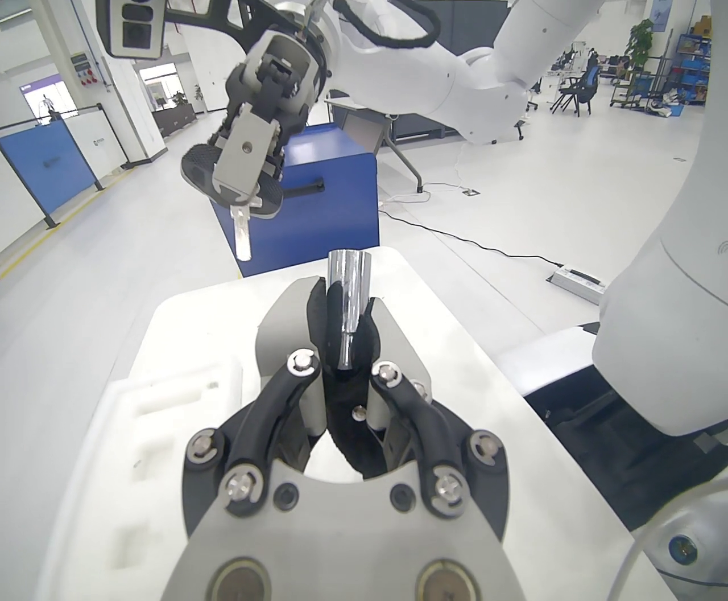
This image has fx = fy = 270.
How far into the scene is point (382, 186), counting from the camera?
276.3 centimetres.

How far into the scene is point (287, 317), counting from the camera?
10.2 centimetres.

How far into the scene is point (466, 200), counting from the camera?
232.7 centimetres.

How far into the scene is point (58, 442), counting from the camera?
101.1 centimetres.

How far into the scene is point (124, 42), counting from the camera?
15.1 centimetres.

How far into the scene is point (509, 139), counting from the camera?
364.1 centimetres.

